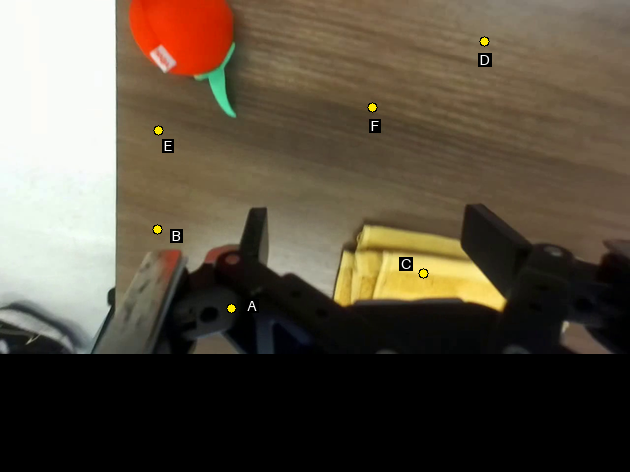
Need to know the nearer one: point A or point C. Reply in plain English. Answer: The nearer one is point A.
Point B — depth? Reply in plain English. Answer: 28.0cm or so.
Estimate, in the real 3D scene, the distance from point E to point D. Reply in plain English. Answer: ~21.2cm
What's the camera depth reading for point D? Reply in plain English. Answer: Around 20.7cm.
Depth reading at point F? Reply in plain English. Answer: Depth: 22.8cm.
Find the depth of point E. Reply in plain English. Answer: It's 24.5cm away.
